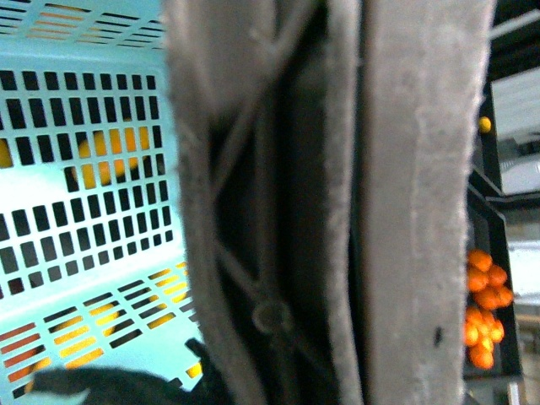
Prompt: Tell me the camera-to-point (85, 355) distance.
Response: 25.6cm

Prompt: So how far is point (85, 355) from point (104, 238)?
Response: 9.7cm

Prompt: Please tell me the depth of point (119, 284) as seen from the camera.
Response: 30.8cm

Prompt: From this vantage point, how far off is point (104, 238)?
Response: 30.0cm

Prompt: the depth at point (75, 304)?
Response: 28.5cm

